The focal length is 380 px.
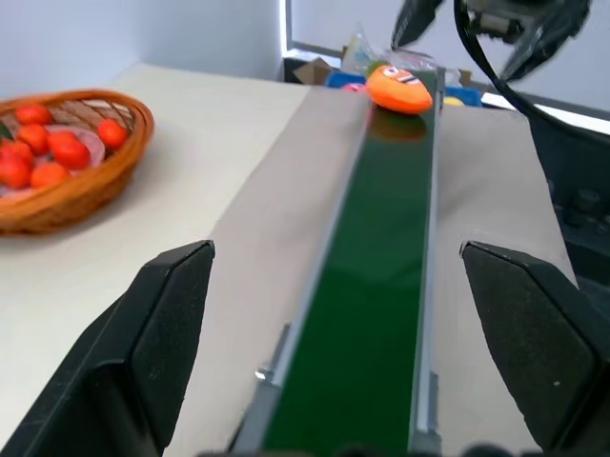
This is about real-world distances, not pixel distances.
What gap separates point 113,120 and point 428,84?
1.419 feet

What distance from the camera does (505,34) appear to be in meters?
0.23

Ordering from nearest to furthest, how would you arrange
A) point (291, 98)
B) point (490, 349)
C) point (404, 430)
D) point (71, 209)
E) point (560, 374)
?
point (560, 374) → point (490, 349) → point (404, 430) → point (71, 209) → point (291, 98)

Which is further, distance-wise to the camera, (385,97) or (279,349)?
(385,97)

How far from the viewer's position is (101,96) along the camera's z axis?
477 mm

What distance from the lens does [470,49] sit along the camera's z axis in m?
0.25

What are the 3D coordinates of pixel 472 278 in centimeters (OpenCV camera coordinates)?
(4.5, 1.3, 10.0)

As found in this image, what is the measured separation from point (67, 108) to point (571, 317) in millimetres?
568

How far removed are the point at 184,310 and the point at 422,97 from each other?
0.47 m

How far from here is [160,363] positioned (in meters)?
0.07

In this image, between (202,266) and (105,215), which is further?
(105,215)

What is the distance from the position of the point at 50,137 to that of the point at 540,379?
52.0 cm

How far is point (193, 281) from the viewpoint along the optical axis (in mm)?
86

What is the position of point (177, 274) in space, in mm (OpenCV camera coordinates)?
(-26, 9, 77)

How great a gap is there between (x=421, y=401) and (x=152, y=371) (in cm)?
19.4

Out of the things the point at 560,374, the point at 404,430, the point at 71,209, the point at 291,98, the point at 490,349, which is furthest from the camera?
the point at 291,98

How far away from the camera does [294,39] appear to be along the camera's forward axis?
1272mm

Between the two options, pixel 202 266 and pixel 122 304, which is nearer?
pixel 122 304

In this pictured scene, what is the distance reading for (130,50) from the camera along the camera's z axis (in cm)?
67.8

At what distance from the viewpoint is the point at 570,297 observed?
6.9 cm

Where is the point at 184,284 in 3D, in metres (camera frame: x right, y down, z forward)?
(-0.026, 0.012, 0.080)

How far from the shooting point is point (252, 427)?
210 millimetres
